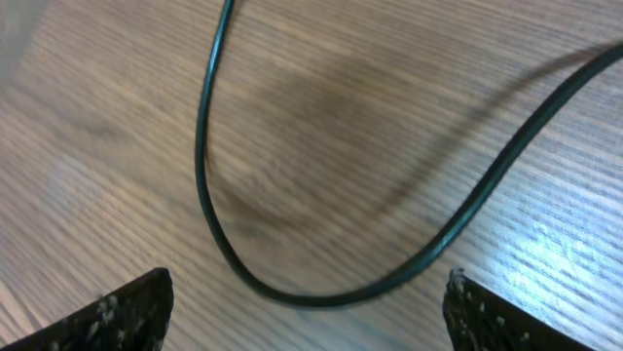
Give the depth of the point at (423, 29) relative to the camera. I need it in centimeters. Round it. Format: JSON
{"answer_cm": 15}

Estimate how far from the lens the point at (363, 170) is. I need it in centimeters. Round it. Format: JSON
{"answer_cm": 15}

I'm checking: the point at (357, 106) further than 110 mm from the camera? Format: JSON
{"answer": true}

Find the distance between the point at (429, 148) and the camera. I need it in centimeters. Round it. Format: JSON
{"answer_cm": 14}

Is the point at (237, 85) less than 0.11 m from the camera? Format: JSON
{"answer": false}

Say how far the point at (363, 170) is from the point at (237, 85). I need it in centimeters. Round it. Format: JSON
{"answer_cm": 8}

